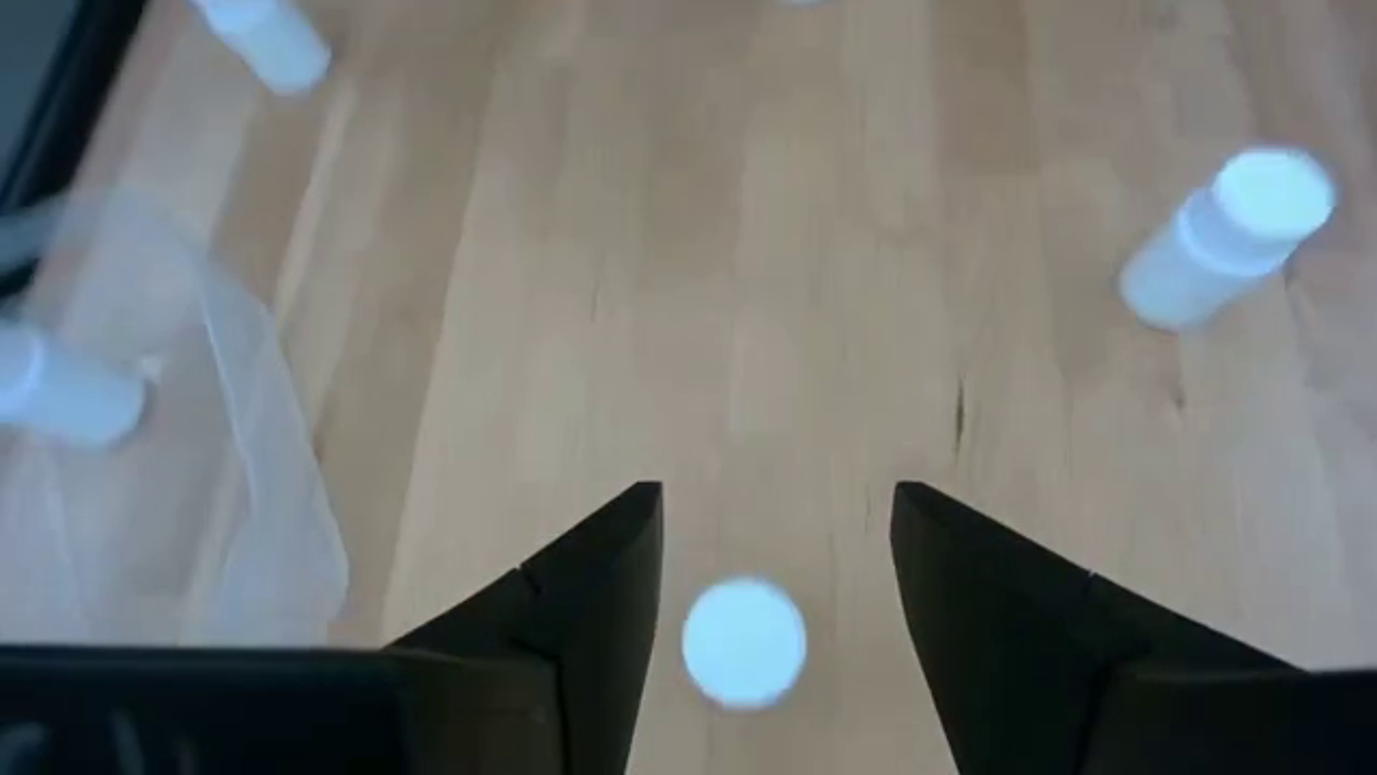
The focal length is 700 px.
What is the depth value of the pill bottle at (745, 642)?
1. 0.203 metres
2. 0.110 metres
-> 1
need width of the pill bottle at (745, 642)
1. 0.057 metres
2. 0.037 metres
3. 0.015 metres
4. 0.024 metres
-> 2
